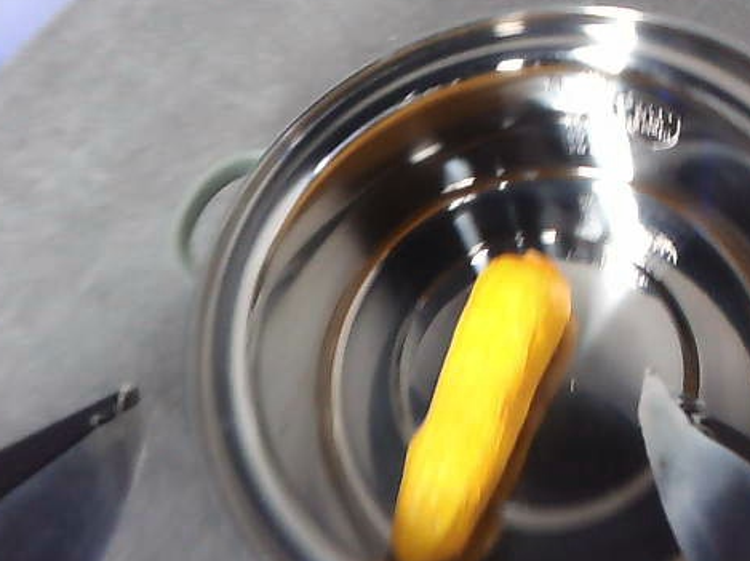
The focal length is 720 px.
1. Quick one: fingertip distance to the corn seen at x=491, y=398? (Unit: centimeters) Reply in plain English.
Straight-line range from the fingertips to the corn seen at x=491, y=398: 15.2 centimeters.
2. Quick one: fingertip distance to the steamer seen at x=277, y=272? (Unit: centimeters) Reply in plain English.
Straight-line range from the fingertips to the steamer seen at x=277, y=272: 17.4 centimeters.
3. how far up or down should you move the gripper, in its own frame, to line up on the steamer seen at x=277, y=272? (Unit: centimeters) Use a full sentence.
The up/down offset of the steamer seen at x=277, y=272 from the tool axis, in the gripper's own frame, is 3.7 centimeters down.
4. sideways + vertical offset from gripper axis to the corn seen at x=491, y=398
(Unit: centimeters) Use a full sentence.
To line the gripper up with the corn seen at x=491, y=398 in its own frame, it should move 3.6 centimeters right and 7.6 centimeters down.
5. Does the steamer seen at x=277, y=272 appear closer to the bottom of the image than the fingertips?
No.
